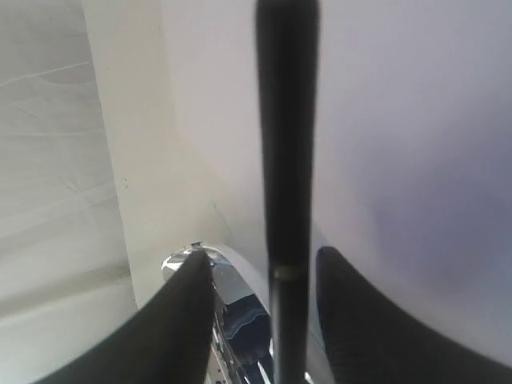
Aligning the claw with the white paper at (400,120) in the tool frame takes 3.7 centimeters to the right and 5.0 centimeters up.
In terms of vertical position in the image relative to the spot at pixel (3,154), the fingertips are further down.
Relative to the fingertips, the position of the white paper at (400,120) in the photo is higher.
